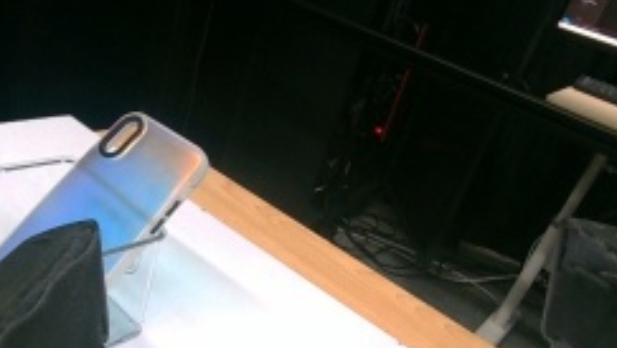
The surface at (559,26) — depth? I'd estimate 1.45 meters.
The surface at (613,184) — depth? I'd estimate 1.51 meters.
The surface at (49,207) — depth? I'd estimate 0.32 meters.
